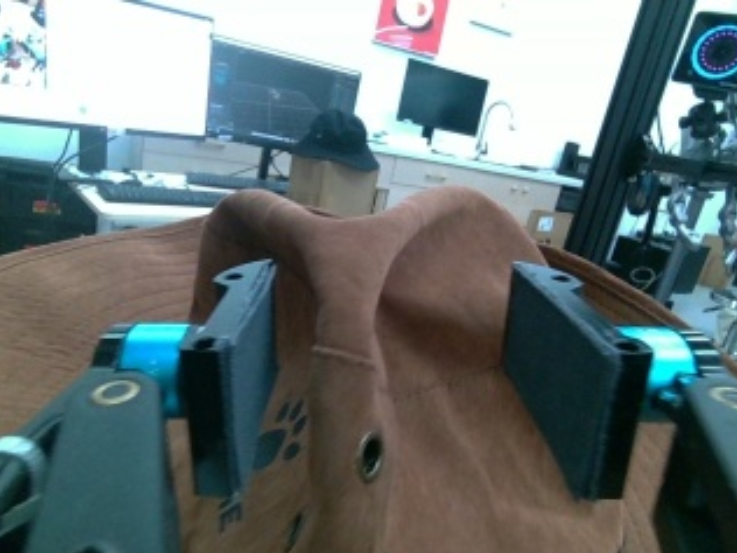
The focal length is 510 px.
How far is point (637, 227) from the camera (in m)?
3.64
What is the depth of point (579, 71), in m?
3.56
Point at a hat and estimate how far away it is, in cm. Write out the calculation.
Position in the image: (334, 143)
Opposite edges: (335, 159), (346, 113)
Apparent size = sqrt((346 - 335)^2 + (159 - 113)^2) = 47 px
Physical size: about 14.2 cm
Depth = focal length * physical size / apparent size = 510 * 14.2 / 47 = 154.1 cm
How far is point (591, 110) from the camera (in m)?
3.69
